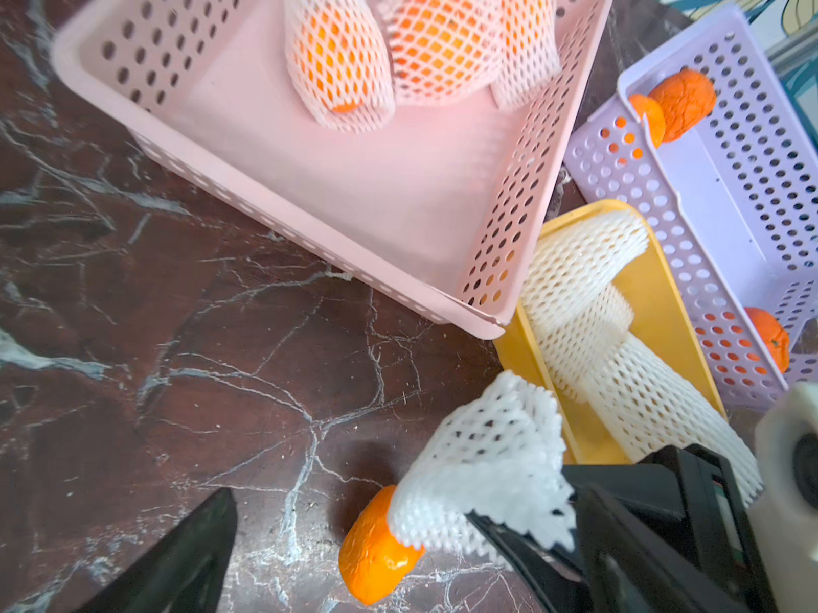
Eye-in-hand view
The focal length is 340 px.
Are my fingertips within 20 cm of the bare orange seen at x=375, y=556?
Yes

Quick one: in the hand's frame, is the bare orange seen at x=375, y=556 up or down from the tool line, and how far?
11.2 cm down

